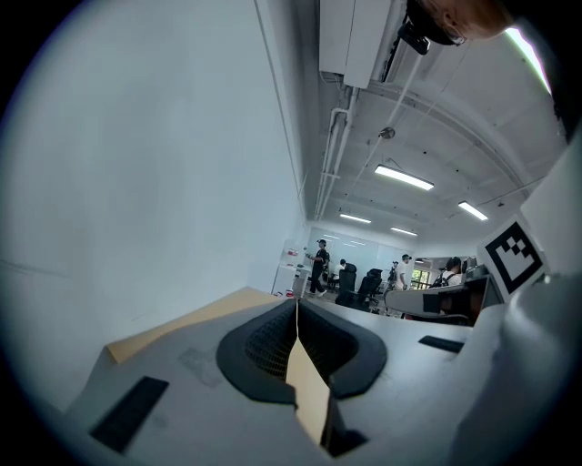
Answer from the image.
Which has the larger distance to the camera, point (406, 210) or point (358, 146)? Tell me briefly.
It's point (406, 210).
Judging from the image, how far is point (358, 146) from point (269, 121)? Tell me briefly.
Around 2.37m.
If I drew a straight line from point (406, 210) to point (355, 122), how long would it be? Tell me briefly.
Best guess: 3.65m.
How far is point (167, 216) from point (366, 192)? Tell me briefly.
Roughly 4.49m.
closer one? point (366, 192) / point (269, 121)
Tell me briefly.
It looks like point (269, 121) is nearer.
Check if point (264, 203) is closer to camera than point (167, 216). True or false?
False
